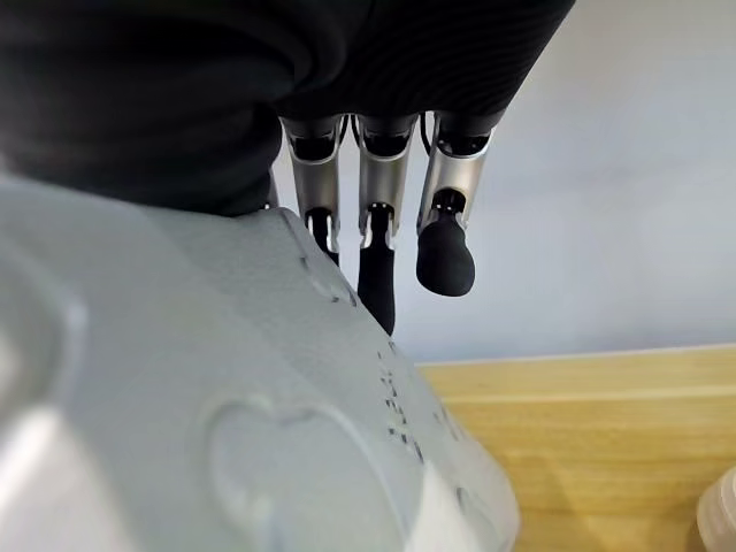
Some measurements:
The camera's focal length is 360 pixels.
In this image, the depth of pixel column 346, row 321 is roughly 7.7 cm.
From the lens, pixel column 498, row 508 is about 12.0 cm away.
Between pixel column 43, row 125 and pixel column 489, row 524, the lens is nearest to pixel column 43, row 125.
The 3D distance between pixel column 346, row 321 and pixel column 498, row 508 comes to 9.2 cm.
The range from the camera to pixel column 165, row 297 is 5.2 cm.
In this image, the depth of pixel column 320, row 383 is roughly 6.3 cm.
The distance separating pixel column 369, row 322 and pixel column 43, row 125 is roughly 6.5 cm.
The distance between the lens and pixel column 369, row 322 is 8.4 cm.
